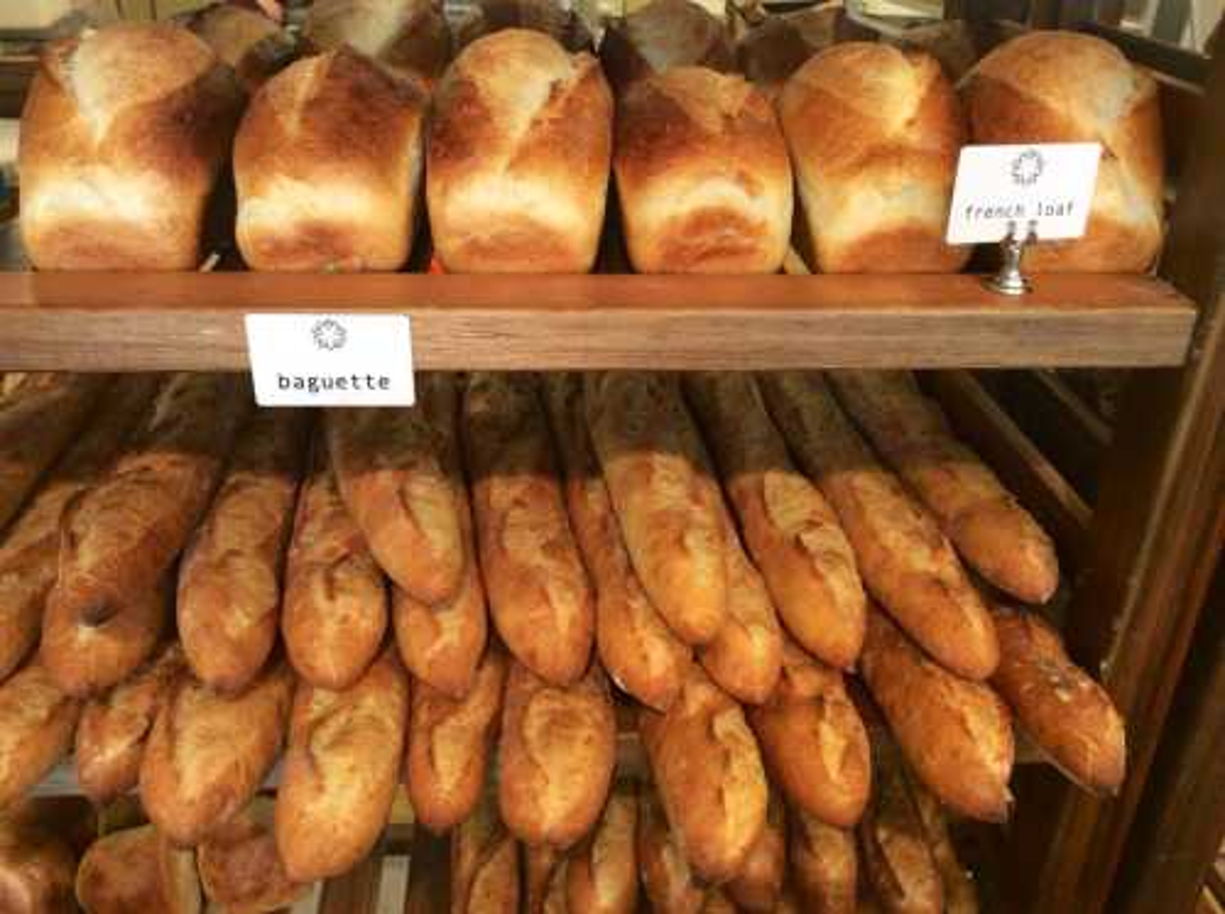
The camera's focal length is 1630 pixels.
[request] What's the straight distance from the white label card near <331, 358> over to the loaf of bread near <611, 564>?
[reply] Around 0.248 m.
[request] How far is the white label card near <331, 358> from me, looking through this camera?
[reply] Around 0.896 m.
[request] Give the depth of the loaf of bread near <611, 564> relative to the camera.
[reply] Around 1.046 m.
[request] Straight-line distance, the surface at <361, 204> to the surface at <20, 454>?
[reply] Around 0.358 m.
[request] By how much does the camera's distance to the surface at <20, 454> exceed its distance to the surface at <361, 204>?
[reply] Around 0.193 m.
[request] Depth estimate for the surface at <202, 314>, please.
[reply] Around 0.883 m.
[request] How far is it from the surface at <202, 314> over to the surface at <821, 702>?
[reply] Around 0.442 m.
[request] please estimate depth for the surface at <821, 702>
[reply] Around 1.015 m.
